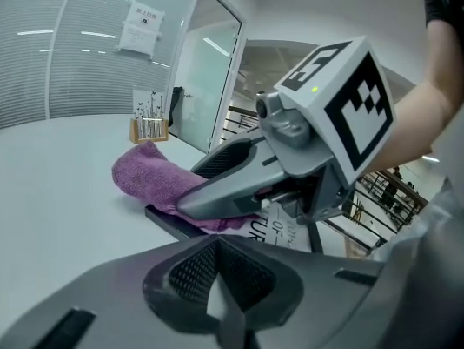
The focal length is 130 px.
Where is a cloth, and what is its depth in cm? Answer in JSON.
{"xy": [142, 172], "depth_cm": 12.7}
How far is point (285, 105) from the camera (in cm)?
10.8
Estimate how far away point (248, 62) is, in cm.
330.6
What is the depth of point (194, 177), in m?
0.138
